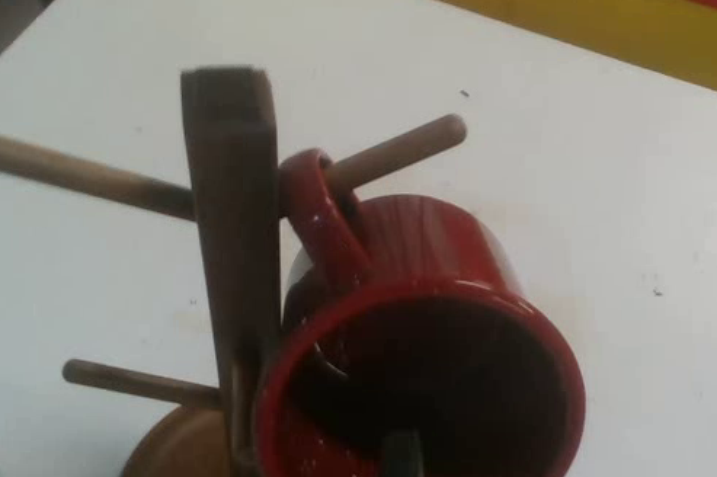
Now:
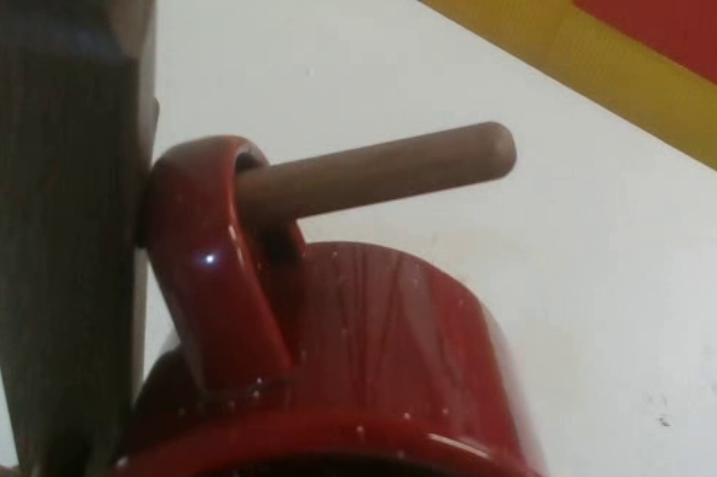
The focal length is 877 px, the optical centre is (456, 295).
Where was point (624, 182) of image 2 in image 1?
[594, 104]
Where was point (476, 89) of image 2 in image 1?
[454, 52]
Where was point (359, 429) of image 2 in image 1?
[414, 282]
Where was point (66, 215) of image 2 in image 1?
[246, 210]
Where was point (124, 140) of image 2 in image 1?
[271, 166]
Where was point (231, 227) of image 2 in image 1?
[327, 198]
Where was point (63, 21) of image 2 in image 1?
[241, 118]
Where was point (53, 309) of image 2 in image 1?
[239, 263]
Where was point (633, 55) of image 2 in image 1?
out of view
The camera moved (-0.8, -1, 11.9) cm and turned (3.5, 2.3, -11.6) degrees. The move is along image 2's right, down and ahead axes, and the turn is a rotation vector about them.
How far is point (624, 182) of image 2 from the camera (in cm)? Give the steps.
In image 1: (594, 104)
Lens distortion: small
Without the rotation = (594, 104) rotated by (-3.5, -2.3, 11.6) degrees = (587, 188)
Parallax in x = 587 - 624 = -37 px
Pixels from centre = 587 - 456 = 131 px
Depth = (focal length × move right - pixels from centre × move ahead) / parallax = (877 × (-0.8) - 131 × 11.9) / (-37) = (-701.6 - 1558.9) / (-37) = -2260.5 / (-37) = 61.1 cm
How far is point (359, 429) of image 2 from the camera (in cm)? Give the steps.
In image 1: (414, 282)
Lens distortion: small
Without the rotation = (414, 282) rotated by (-3.5, -2.3, 11.6) degrees = (377, 324)
Parallax in y = 324 - 429 = -105 px
Pixels from centre = 324 - 295 = 29 px
Depth = (focal length × move down - pixels from centre × move ahead) / parallax = (877 × (-1) - 29 × 11.9) / (-105) = (-877 - 345.1) / (-105) = -1222.1 / (-105) = 11.6 cm
